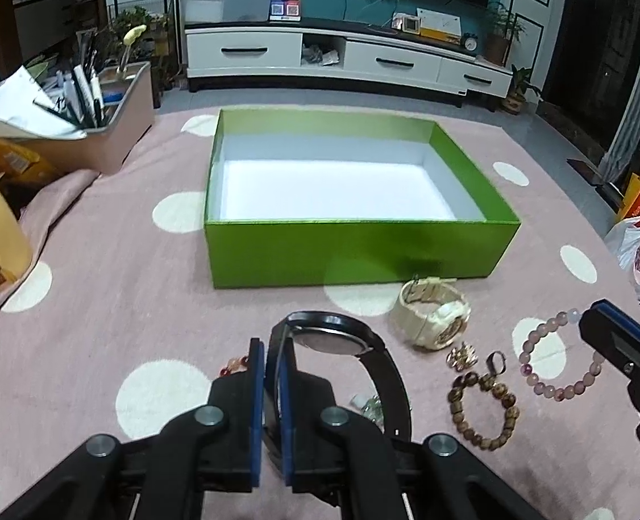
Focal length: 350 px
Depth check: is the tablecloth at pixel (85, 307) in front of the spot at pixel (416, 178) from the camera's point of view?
yes

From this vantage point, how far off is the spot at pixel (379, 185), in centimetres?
I'd estimate 41.7 centimetres.

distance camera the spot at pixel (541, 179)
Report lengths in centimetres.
52.9 centimetres from the camera.

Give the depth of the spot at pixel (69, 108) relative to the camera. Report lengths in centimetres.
I'd say 30.0 centimetres.

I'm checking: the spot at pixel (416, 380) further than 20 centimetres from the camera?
yes

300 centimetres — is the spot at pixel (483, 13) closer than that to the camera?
yes

